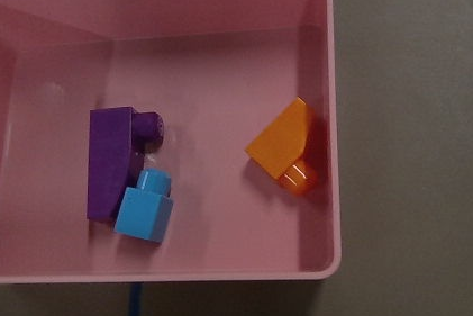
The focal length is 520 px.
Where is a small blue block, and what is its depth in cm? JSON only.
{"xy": [145, 211], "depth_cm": 42.1}
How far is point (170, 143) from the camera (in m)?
0.47
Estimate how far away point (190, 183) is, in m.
0.46
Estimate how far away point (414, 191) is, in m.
0.43
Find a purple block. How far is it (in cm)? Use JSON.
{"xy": [119, 131], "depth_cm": 43.9}
